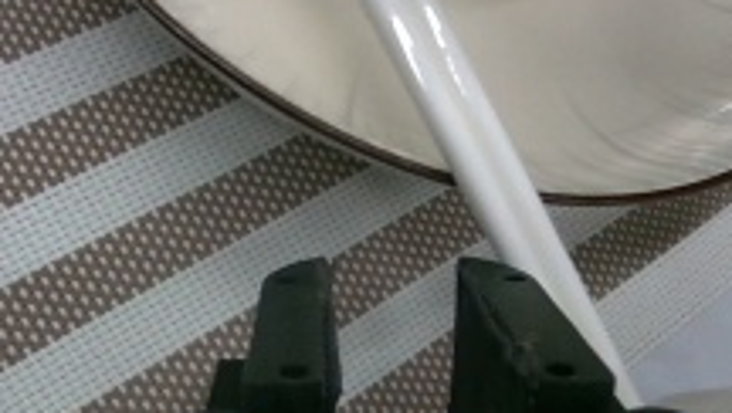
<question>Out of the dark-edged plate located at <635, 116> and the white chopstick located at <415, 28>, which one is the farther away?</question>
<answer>the dark-edged plate</answer>
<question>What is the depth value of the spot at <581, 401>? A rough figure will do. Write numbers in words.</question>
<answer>seventy-one millimetres</answer>
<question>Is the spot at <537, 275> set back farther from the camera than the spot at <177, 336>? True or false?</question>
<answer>false</answer>
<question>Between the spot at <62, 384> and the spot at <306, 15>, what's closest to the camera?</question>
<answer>the spot at <62, 384></answer>
